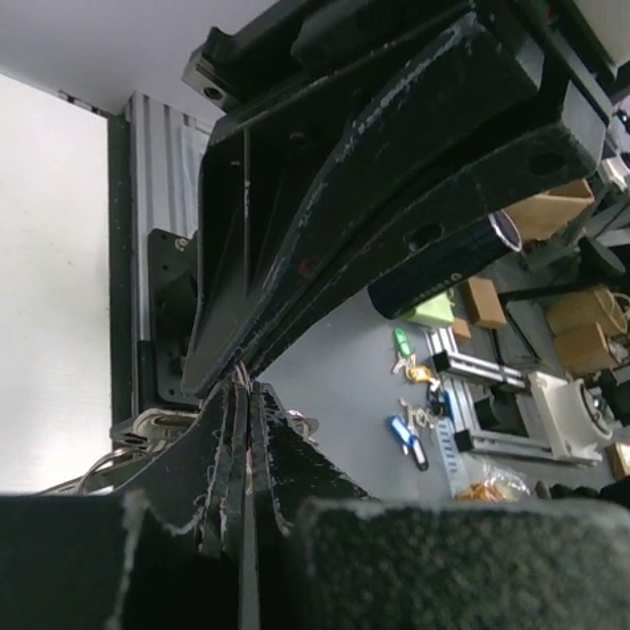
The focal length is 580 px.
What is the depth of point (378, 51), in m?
0.131
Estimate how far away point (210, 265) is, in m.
0.182
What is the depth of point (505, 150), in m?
0.131
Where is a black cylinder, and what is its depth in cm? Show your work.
Location: (456, 257)
Opposite edges: (373, 303), (514, 226)
Size in the image = √((514 - 373)² + (303 - 226)²) = 161 px
Physical size ≈ 21.5 cm
Distance from the camera = focal length × physical size / size in the image = 580 × 21.5 / 161 = 77.5 cm
